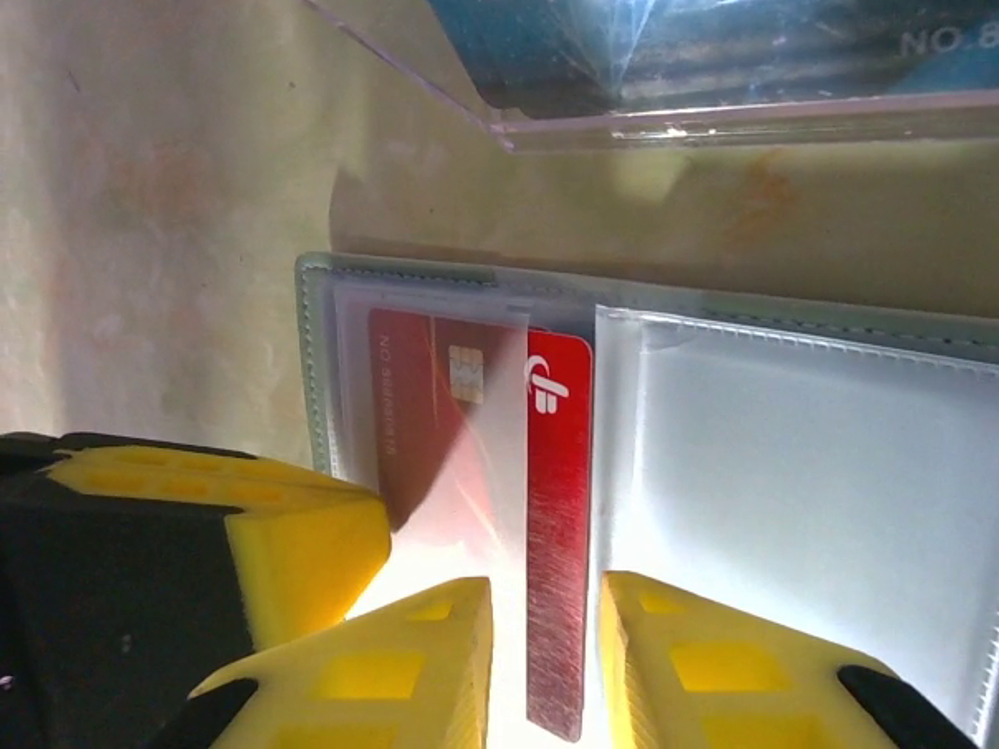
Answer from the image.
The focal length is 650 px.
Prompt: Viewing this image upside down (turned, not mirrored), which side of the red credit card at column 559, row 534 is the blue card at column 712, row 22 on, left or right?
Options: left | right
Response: left

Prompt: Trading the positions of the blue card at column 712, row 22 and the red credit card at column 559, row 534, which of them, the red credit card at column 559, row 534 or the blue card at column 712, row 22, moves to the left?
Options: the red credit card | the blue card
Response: the blue card

